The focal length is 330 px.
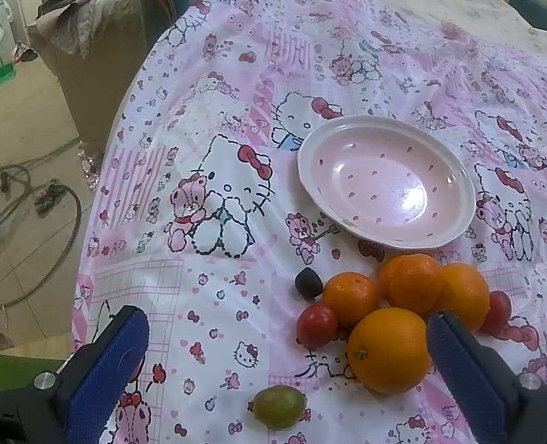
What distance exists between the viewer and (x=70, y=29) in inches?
22.10

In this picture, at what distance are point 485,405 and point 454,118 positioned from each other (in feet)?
1.599

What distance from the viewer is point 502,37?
785 mm

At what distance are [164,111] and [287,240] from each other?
0.250 meters

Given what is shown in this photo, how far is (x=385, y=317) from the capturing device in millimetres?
211

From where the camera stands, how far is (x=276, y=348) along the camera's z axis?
0.224 metres

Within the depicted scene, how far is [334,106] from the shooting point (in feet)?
1.410

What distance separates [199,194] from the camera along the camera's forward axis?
292 millimetres

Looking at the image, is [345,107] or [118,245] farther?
[345,107]

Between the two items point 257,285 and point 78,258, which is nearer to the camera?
point 257,285

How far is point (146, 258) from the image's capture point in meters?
0.263

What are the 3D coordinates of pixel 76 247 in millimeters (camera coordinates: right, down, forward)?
(-579, 77, 844)

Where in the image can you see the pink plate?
(385, 180)

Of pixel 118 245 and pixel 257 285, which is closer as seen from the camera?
pixel 257 285

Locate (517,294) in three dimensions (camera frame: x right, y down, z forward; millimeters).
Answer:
(239, 73, 254)

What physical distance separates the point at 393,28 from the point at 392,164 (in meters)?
0.505

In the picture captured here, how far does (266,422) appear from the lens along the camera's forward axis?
177 millimetres

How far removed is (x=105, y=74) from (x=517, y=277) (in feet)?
2.974
